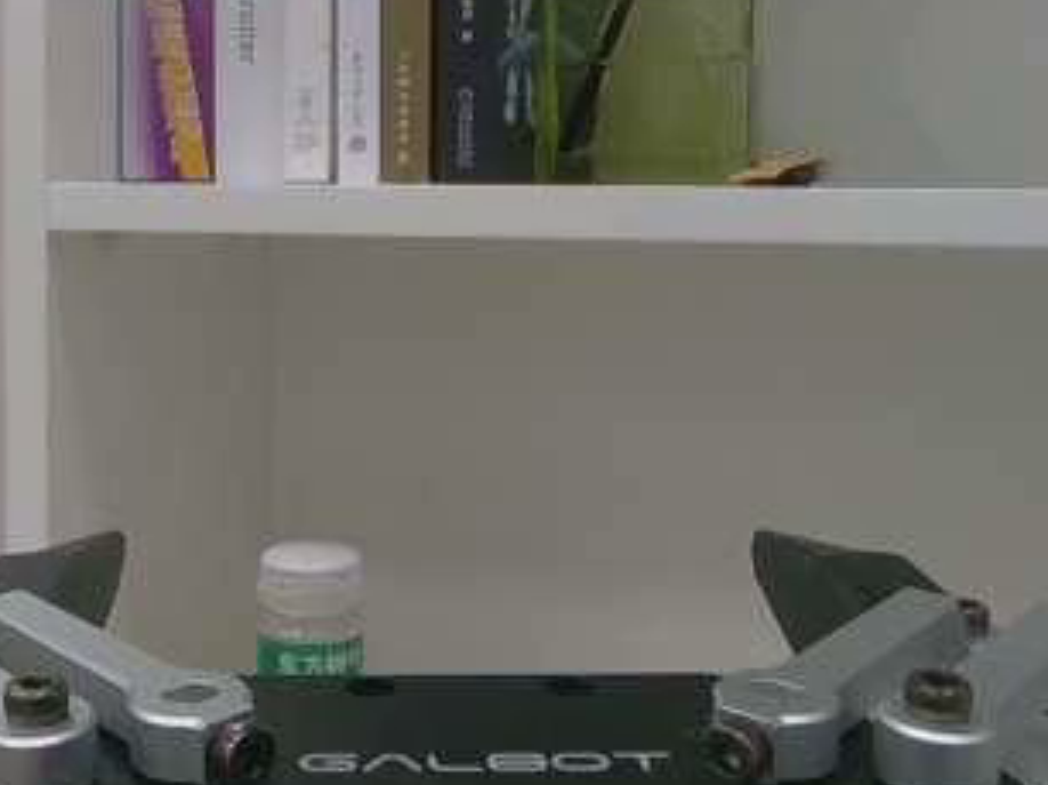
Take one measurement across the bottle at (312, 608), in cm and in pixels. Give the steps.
Physical size ≈ 3.9 cm
Edges: (258, 608), (361, 608)
Apparent size = 361 - 258 = 103 px
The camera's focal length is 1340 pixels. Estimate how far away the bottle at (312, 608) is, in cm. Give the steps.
Depth = focal length × physical size / apparent size = 1340 × 3.9 / 103 = 50.7 cm
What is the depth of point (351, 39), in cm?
52.3
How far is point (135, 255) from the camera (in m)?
0.576
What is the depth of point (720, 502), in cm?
67.0
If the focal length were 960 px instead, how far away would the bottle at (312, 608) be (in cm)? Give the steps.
Depth = focal length × physical size / apparent size = 960 × 3.9 / 103 = 36.3 cm
